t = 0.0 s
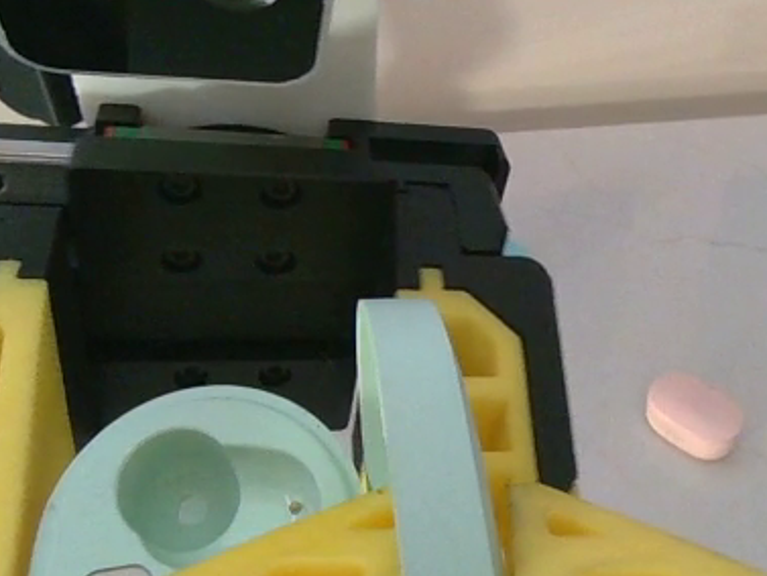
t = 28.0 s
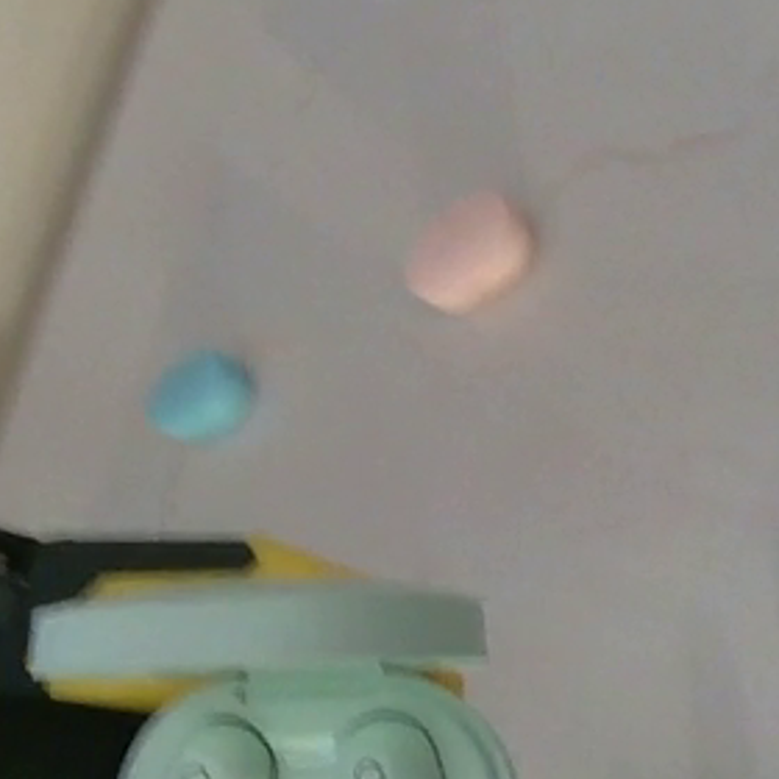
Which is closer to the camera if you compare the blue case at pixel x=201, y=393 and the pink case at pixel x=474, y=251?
It looks like the pink case is nearer.
